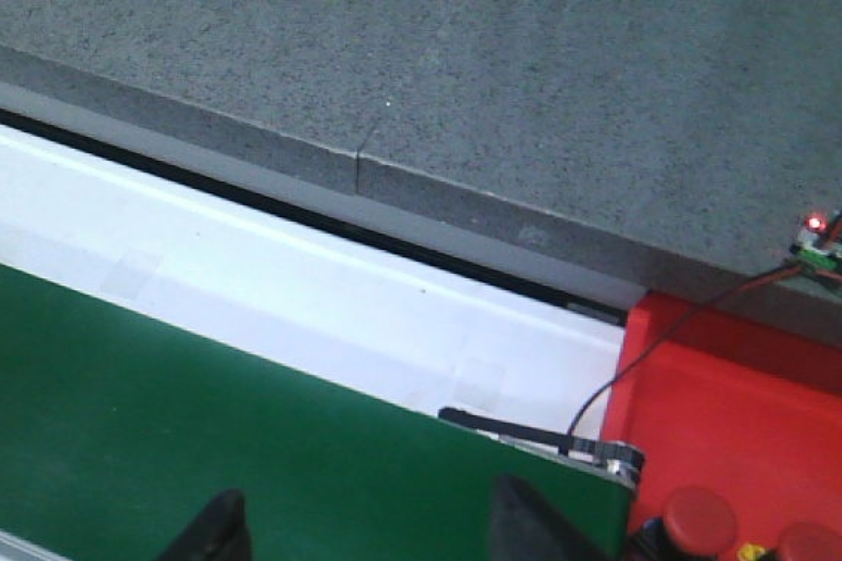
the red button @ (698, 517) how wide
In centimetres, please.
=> 3.5 cm
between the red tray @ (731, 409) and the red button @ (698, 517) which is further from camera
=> The red tray
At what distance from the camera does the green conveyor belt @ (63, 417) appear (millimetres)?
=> 414 mm
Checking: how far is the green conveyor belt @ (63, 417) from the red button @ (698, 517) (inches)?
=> 13.6 in
